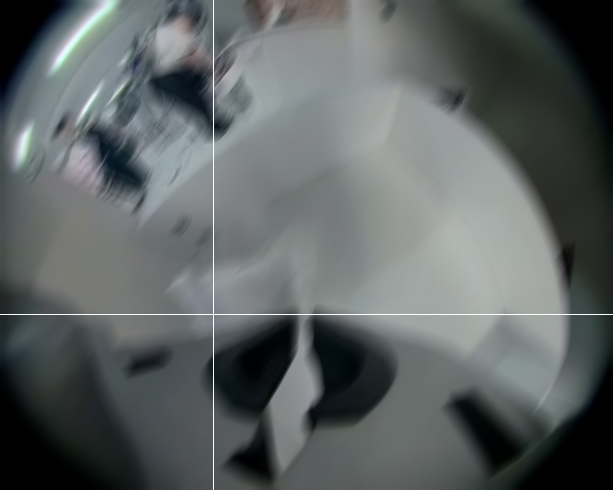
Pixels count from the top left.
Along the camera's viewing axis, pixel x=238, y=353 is 5 centimetres out.
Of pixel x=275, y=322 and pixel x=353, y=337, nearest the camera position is pixel x=353, y=337.
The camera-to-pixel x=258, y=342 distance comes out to 6 centimetres.
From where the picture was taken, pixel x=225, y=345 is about 6 centimetres away.
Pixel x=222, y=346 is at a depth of 5 centimetres.
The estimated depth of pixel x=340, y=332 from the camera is 7 centimetres.
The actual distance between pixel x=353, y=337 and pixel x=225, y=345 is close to 6 centimetres.
